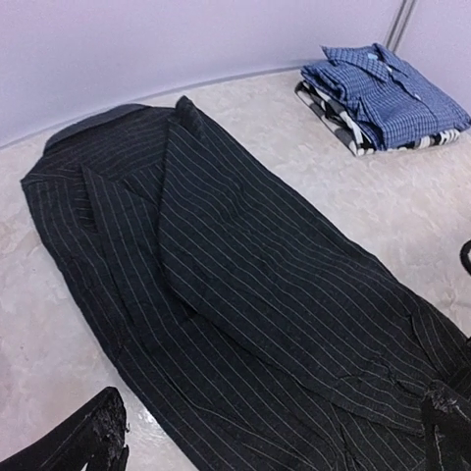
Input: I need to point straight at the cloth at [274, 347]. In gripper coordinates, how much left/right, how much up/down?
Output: Move 0.005 m right and 0.125 m down.
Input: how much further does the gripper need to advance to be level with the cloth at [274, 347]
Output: 0.153 m in the pointing direction.
